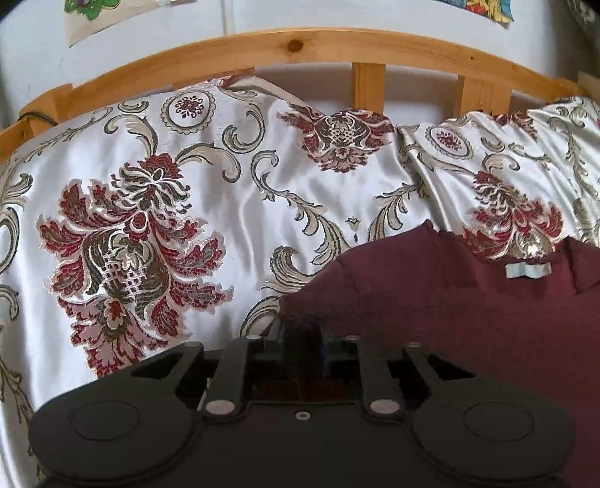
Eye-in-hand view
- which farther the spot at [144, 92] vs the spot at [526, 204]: spot at [144, 92]
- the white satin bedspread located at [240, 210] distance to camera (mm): 259
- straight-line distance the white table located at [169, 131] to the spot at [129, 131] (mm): not found
